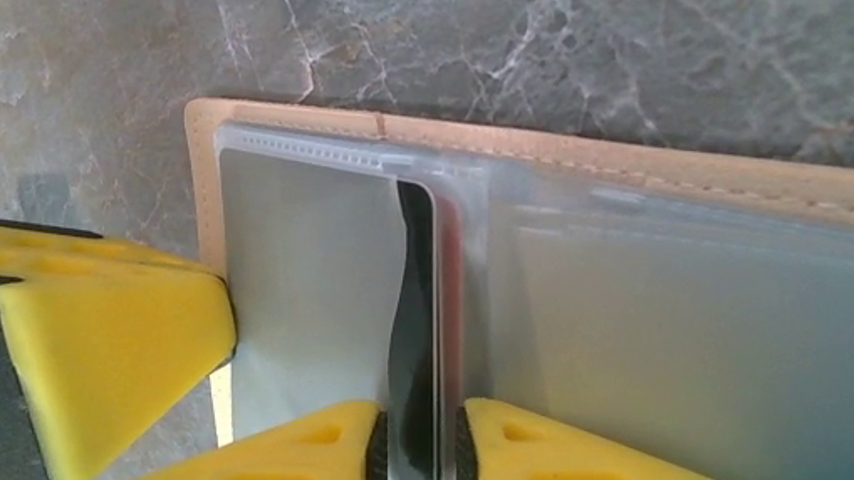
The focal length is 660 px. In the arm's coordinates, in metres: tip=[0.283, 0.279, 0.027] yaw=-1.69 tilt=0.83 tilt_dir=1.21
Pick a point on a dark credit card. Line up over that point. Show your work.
Dark credit card: pixel (416, 289)
Going straight down, the gripper lands at: (440, 416)
Offset right in the picture ≈ -0.006 m
Offset up in the picture ≈ 0.018 m
Picture right, in the arm's axes = (cos(yaw), sin(yaw)) = (cos(-1.69), sin(-1.69)) = (-0.119, -0.993)
Picture up, in the arm's axes = (-sin(yaw), cos(yaw)) = (0.993, -0.119)
Move = offset right × picture right + offset up × picture up = -0.006 × (-0.119, -0.993) + 0.018 × (0.993, -0.119) = (0.019, 0.004) m
Target = tip + move = (0.283, 0.279) + (0.019, 0.004) = (0.302, 0.283) m
Distance to move = √(0.019² + 0.004²) = 0.019 m
Lined up to begin with (within 0.02 m)? 0.019 < 0.02, so yes
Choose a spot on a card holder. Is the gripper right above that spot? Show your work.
Card holder: pixel (631, 166)
Going straight down, the gripper lands at: (440, 416)
Offset right in the picture ≈ 0.023 m
Offset up in the picture ≈ 0.041 m
Picture right, in the arm's axes = (cos(yaw), sin(yaw)) = (cos(-1.69), sin(-1.69)) = (-0.119, -0.993)
Picture up, in the arm's axes = (-sin(yaw), cos(yaw)) = (0.993, -0.119)
Move = offset right × picture right + offset up × picture up = 0.023 × (-0.119, -0.993) + 0.041 × (0.993, -0.119) = (0.038, -0.028) m
Target = tip + move = (0.283, 0.279) + (0.038, -0.028) = (0.321, 0.251) m
Distance to move = √(0.038² + (-0.028)²) = 0.047 m
Lined up (within 0.02 m)? 0.047 ≥ 0.02, so no
